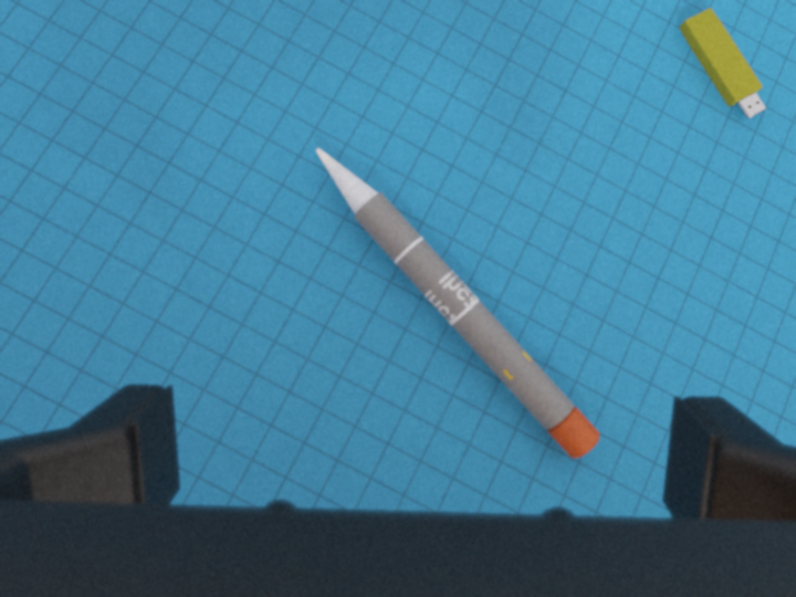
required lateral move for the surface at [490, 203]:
Right.
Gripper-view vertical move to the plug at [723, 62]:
Up.
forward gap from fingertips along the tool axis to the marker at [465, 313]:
75 mm.
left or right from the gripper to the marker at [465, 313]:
Right.
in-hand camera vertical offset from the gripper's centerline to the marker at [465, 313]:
Up 6 mm.
